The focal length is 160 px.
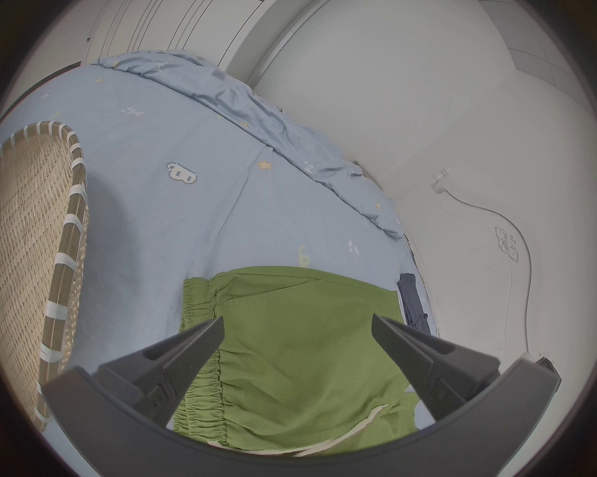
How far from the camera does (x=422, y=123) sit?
3.524ft

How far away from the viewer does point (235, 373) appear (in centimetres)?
10.8

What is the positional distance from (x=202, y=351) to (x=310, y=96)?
5.093 feet

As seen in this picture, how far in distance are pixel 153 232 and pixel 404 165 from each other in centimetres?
189.9

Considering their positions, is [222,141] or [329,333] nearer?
[329,333]

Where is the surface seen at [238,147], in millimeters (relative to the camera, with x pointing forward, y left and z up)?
(324, 137, 208)

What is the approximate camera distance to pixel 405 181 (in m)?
1.28

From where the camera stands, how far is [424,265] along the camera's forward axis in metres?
0.85

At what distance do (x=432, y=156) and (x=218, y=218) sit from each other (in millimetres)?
1738

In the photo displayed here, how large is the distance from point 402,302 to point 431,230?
0.74 m

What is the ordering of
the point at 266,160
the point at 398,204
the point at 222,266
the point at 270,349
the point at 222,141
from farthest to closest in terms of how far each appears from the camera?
the point at 398,204 → the point at 266,160 → the point at 222,141 → the point at 222,266 → the point at 270,349

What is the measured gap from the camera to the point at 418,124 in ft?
3.59

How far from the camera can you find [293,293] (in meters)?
0.20

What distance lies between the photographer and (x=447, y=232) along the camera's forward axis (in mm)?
788

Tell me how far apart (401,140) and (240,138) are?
1.59 meters

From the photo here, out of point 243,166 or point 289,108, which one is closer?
point 243,166

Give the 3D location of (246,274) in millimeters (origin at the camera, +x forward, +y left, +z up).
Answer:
(161, 55, -37)

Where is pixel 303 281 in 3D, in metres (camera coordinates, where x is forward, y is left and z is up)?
(0.217, -0.006, -0.058)

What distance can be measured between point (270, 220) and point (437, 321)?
3.269ft

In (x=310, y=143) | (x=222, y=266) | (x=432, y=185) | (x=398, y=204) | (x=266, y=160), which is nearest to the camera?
(x=222, y=266)

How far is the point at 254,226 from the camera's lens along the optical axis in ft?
0.78

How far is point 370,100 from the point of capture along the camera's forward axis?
1.01 m

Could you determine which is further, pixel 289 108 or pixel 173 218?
pixel 289 108
